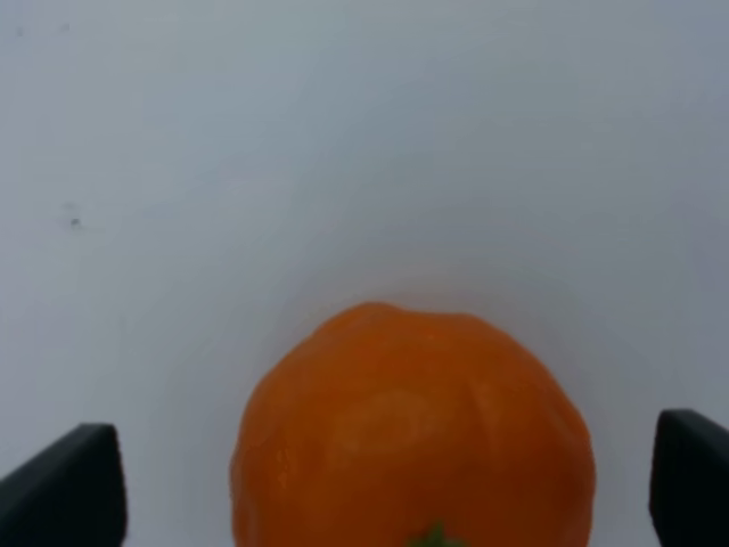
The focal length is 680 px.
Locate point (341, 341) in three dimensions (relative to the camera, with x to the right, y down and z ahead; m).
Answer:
(-0.004, 0.013, 0.138)

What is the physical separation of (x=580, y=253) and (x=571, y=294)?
1.0 cm

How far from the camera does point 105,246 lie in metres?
0.163

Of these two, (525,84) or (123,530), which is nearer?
(123,530)

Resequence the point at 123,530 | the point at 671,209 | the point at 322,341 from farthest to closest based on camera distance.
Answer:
the point at 671,209 > the point at 322,341 > the point at 123,530

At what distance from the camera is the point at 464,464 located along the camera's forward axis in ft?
0.407

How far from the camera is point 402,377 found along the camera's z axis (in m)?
0.127

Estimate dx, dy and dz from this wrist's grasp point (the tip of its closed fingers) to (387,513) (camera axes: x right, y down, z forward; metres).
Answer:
(0.000, 0.010, 0.000)

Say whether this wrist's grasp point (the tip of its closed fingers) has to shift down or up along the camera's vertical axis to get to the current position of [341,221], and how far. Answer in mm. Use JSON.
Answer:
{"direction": "up", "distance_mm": 44}

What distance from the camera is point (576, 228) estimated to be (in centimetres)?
16.7

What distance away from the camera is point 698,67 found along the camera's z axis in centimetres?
16.0

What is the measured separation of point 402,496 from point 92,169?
101mm

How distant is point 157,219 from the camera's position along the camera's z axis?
6.38 inches

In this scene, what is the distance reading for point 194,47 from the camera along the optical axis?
0.155m

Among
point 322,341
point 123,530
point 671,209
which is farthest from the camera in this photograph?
point 671,209

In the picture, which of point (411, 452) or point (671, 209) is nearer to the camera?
point (411, 452)

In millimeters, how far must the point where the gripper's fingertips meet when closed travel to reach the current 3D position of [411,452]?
4

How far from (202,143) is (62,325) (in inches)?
2.22

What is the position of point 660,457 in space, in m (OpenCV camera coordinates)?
(0.050, 0.030, 0.117)

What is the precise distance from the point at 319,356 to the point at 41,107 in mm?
86

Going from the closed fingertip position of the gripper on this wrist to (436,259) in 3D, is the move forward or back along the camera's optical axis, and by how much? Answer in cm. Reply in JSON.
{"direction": "forward", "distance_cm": 4.8}

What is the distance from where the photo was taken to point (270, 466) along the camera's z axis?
125 millimetres

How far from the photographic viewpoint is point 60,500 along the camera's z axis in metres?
0.098

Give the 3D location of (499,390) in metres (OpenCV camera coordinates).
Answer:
(0.026, 0.022, 0.132)

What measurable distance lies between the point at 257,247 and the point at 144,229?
1.05 inches

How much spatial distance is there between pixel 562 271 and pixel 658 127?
0.040m

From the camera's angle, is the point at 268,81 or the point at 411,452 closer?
the point at 411,452
